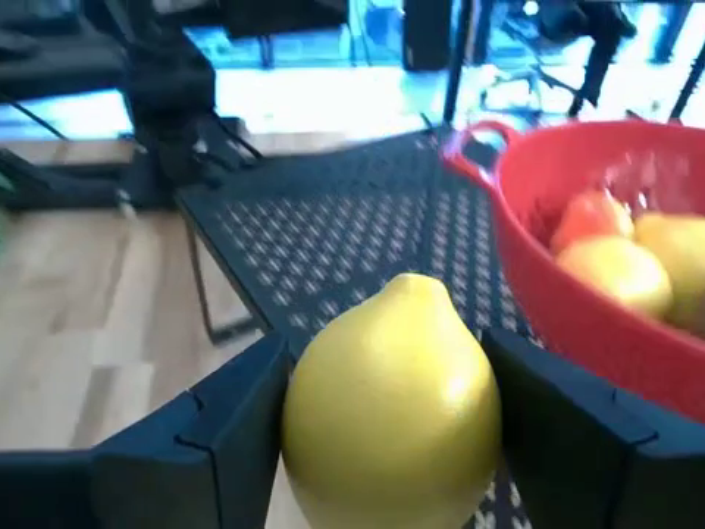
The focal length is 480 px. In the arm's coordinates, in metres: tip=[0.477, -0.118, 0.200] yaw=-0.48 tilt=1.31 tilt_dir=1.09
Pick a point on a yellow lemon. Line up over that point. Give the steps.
Yellow lemon: at (392, 400)
Where the gripper would land: (393, 345)
Gap right in the picture: about -0.004 m
Gap up in the picture: about -0.027 m
Picture right, in the arm's axes = (cos(yaw), sin(yaw)) = (cos(-0.48), sin(-0.48)) = (0.887, -0.462)
Picture up, in the arm's axes = (-sin(yaw), cos(yaw)) = (0.462, 0.887)
Move = gap right * picture right + gap up * picture up = -0.004 * (0.887, -0.462) + (-0.027) * (0.462, 0.887) = (-0.016, -0.022) m
New position = tip + move = (0.477, -0.118) + (-0.016, -0.022) = (0.461, -0.140) m
Length of the move = sqrt((-0.016)^2 + (-0.022)^2) = 0.027 m
Lined up already (within 0.02 m)? 0.027 >= 0.02, so no
